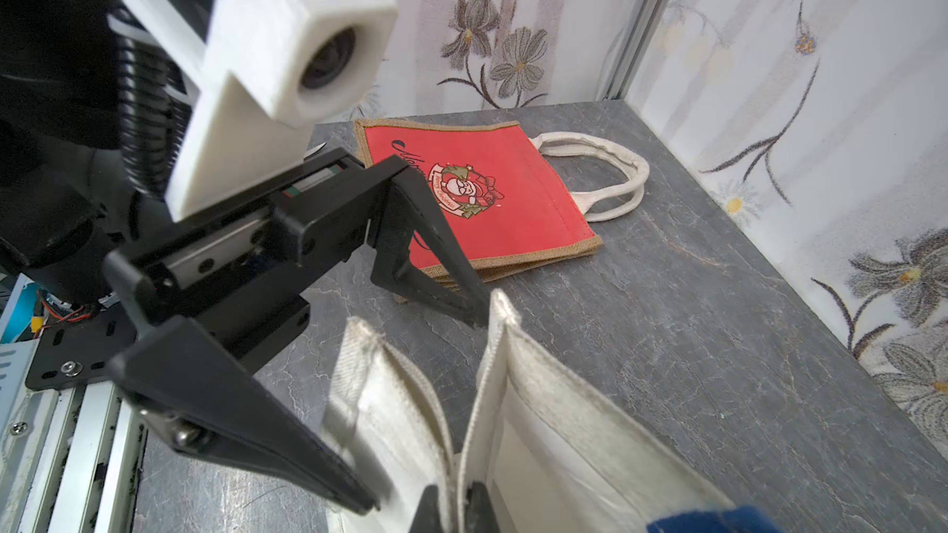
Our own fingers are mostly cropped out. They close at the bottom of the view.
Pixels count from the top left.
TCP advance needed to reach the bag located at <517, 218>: 14.8 in
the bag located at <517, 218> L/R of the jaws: Right
